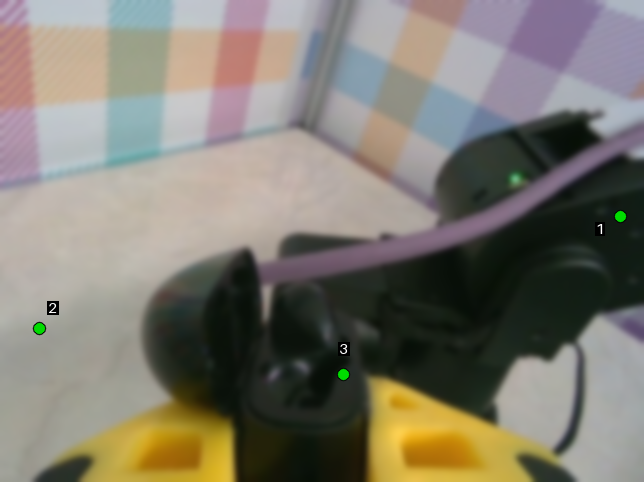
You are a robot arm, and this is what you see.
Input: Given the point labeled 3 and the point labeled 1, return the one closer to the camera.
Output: The point labeled 3.
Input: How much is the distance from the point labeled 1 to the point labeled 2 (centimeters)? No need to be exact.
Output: 41 cm.
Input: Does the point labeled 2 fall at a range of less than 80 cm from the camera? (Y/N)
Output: Y.
